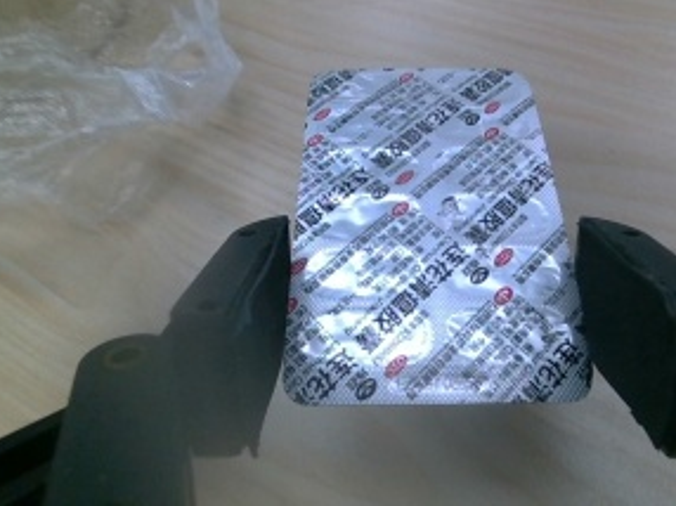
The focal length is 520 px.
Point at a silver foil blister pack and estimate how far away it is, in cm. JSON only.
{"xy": [433, 318], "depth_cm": 8.5}
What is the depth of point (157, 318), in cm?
16.4
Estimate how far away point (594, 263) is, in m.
0.09
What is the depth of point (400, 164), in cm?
9.9
